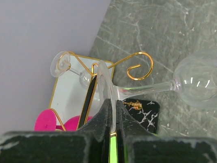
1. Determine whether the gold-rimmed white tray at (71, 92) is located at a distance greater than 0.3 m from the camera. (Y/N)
Y
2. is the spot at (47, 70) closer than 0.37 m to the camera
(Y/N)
N
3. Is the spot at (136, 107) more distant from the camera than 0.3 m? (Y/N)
Y
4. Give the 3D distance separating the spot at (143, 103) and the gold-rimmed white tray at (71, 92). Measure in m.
Approximately 0.27 m.
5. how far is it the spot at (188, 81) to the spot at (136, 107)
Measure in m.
About 0.39 m, straight-line.
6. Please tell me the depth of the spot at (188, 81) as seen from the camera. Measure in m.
Approximately 0.17 m.
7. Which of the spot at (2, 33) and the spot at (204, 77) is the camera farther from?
That's the spot at (2, 33).
